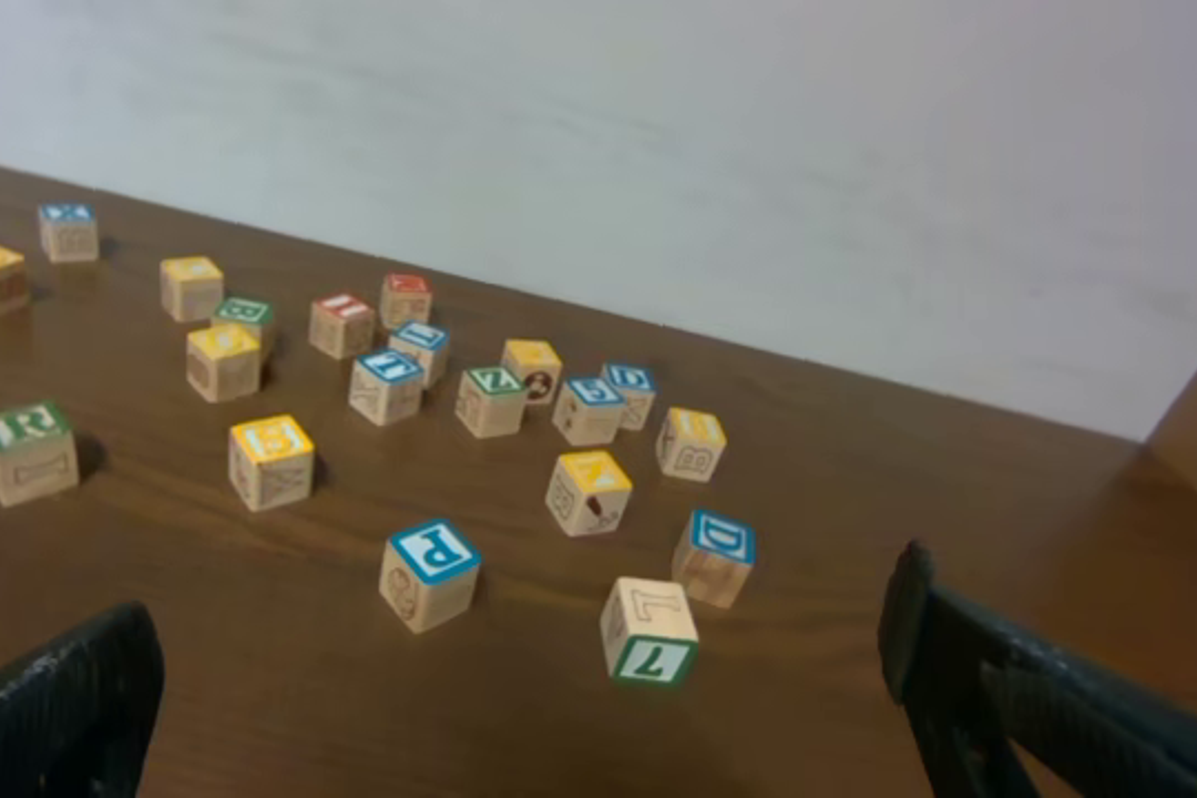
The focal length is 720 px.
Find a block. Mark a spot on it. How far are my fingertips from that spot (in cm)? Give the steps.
Where the fingertips would meet: pixel (512, 659), depth ≈ 9.5 cm
Block: pixel (428, 555), depth ≈ 29.5 cm
Forward = object depth - fingertip depth = 29.5 - 9.5 = 20.0 cm
Right of the fingertips ≈ -3.5 cm
Down from the fingertips ≈ 3.1 cm
Distance = sqrt(forward^2 + right^2 + down^2) = sqrt(20.0^2 + (-3.5)^2 + 3.1^2) = 20.5 cm
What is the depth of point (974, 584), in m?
0.414
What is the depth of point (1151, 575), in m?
0.464
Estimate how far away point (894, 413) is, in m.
0.582
